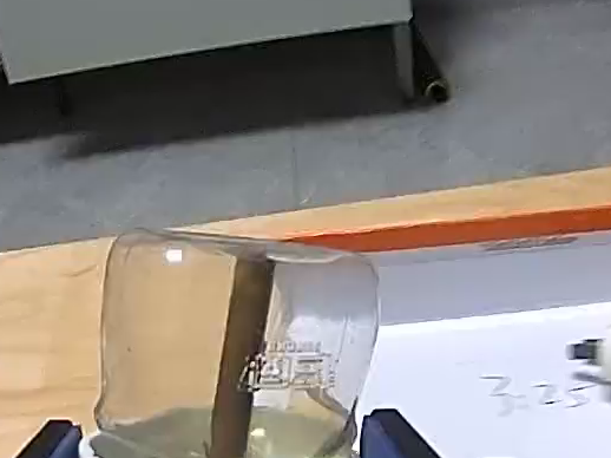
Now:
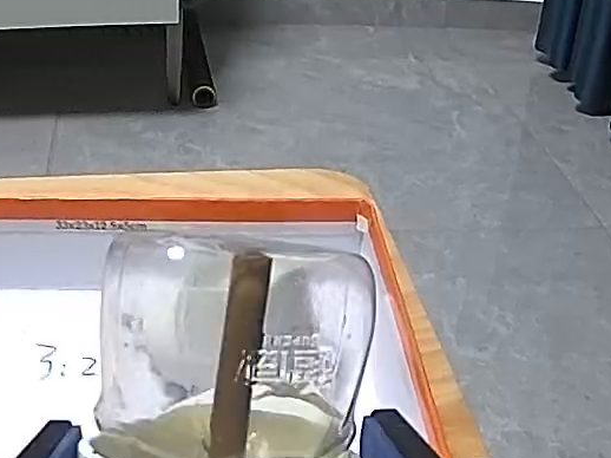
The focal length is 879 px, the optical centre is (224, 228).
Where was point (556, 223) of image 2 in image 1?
out of view
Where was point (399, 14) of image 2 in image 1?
out of view
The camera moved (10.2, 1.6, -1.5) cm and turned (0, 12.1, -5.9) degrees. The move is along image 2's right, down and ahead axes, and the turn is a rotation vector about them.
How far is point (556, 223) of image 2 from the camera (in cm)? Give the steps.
In image 1: out of view, so can't triangulate
Depth by eye ≈ 117.3 cm
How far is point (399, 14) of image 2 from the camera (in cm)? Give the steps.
In image 1: out of view, so can't triangulate
Depth by eye ≈ 173.6 cm
